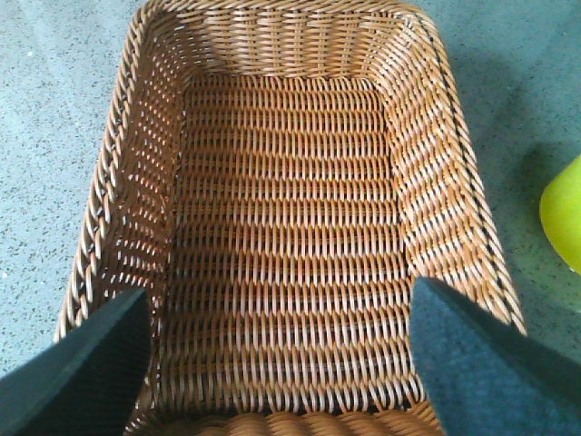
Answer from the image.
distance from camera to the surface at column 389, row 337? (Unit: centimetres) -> Around 28.9 centimeters.
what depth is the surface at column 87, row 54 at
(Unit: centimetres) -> Around 41.7 centimeters.
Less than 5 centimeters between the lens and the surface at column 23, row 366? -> No
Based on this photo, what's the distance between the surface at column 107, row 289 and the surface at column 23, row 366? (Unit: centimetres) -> Best guess: 18.9 centimeters.
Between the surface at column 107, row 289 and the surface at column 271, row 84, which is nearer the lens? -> Going with the surface at column 107, row 289.
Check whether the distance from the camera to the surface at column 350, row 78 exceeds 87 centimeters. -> No
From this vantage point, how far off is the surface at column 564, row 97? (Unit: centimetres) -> Around 42.1 centimeters.
